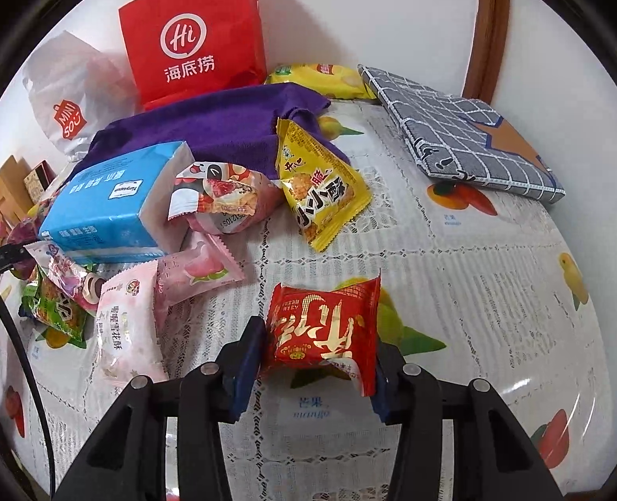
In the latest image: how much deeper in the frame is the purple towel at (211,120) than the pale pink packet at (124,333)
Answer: 0.209 meters.
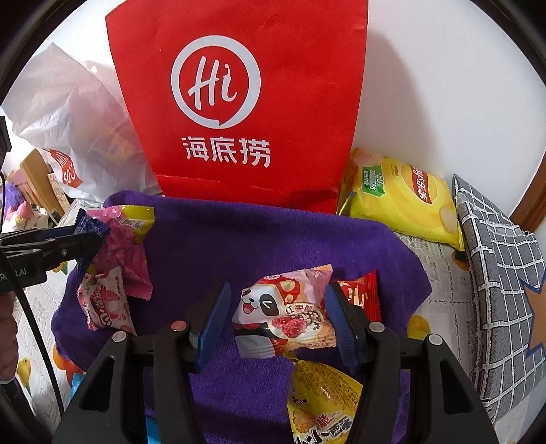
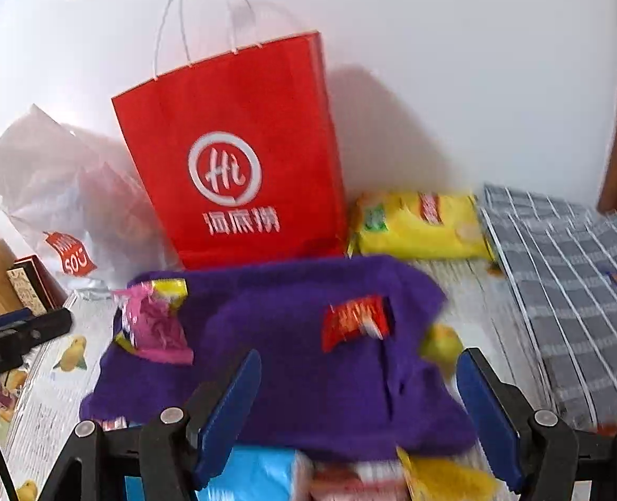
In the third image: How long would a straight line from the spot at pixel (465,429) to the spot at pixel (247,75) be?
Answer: 0.353 meters.
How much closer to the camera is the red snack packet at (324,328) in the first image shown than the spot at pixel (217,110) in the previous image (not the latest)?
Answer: 0.058 meters.
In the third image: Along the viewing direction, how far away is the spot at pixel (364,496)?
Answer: 0.169 meters.
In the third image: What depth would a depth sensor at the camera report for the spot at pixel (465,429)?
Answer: 0.211 meters.
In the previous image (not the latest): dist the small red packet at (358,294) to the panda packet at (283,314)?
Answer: 0.075 meters.
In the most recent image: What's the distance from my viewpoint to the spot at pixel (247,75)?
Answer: 0.257 meters.
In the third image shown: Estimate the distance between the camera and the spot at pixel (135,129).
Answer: 0.304 meters.
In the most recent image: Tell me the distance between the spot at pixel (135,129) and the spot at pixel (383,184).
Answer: 0.333 meters.
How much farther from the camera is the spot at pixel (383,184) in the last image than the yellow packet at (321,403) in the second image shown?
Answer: 0.368 meters.
